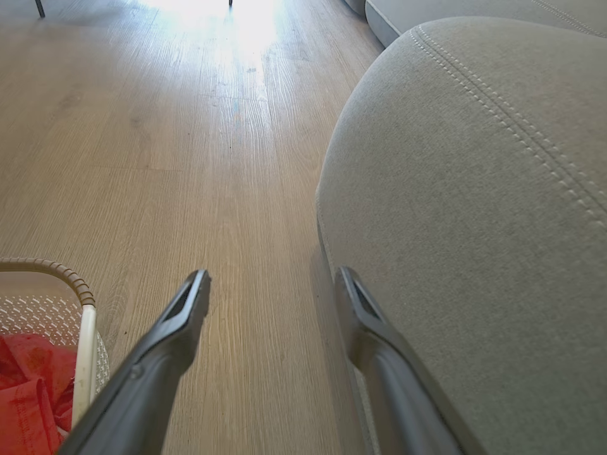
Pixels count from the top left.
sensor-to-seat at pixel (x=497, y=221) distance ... 17.7 centimetres.
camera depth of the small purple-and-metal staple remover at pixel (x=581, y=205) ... Not in view.
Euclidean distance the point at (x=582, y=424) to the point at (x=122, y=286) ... 45.0 centimetres.
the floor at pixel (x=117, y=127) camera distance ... 61.3 centimetres.
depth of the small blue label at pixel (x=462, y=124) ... No small blue label visible.
